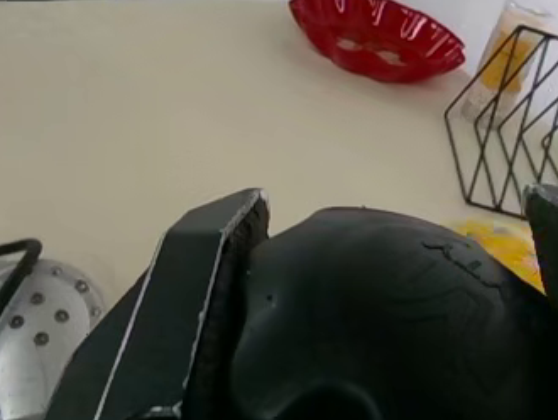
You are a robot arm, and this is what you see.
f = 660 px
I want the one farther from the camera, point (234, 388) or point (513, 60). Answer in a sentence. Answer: My answer is point (513, 60).
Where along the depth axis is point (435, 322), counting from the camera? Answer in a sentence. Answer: That's 69 mm.
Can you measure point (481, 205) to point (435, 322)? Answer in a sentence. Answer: That's roughly 606 mm.
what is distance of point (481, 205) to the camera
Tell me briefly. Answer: 646 mm, roughly.
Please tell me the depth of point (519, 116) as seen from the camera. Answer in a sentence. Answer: Its depth is about 847 mm.
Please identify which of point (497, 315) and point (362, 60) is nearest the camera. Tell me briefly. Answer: Point (497, 315), I think.
